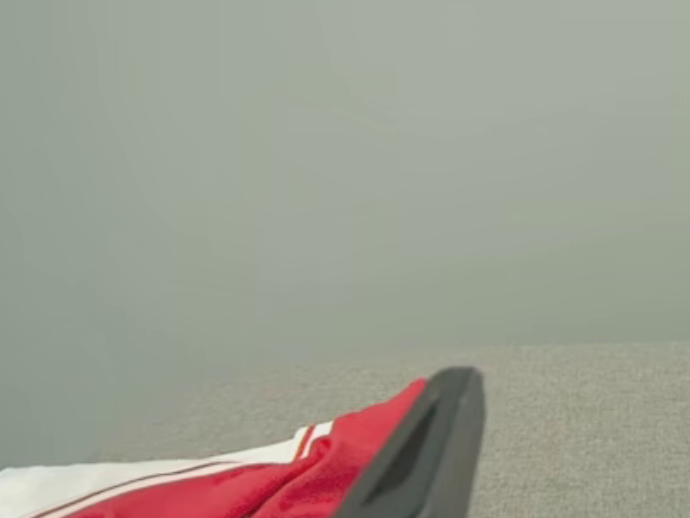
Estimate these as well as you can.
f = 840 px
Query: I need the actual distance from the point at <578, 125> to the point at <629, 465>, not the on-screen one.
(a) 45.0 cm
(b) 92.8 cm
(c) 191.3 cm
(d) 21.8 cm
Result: (a) 45.0 cm
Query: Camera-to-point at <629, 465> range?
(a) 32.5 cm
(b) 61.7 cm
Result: (a) 32.5 cm
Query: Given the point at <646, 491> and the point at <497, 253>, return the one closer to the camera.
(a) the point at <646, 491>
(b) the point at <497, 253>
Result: (a) the point at <646, 491>
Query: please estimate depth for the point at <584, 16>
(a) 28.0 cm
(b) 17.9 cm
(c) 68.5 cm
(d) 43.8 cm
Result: (c) 68.5 cm
